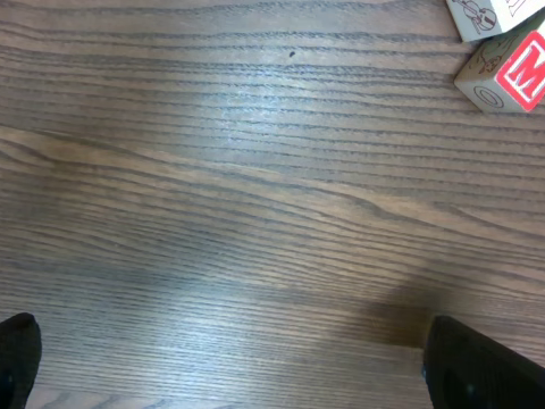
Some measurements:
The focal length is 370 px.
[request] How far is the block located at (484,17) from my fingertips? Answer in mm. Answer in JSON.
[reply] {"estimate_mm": 208}
